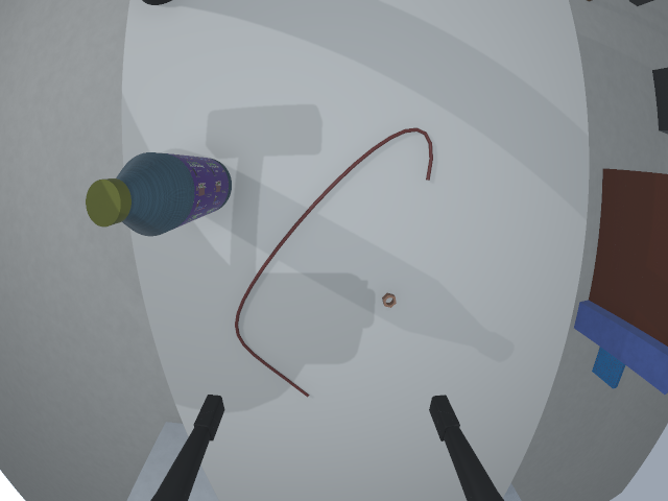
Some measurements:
closer to camera (the bottle at x=160, y=192 vs pixel x=374, y=140) = bottle at x=160, y=192
the nut at x=391, y=303 depth value (mm) = 406
camera range to pixel x=448, y=118 (mm) = 358
nearer the camera, pixel x=208, y=137 or pixel x=162, y=376 = pixel x=208, y=137
camera proximity pixel x=95, y=188 vs pixel x=195, y=394 = pixel x=95, y=188
pixel x=6, y=177 depth (mm) = 1100
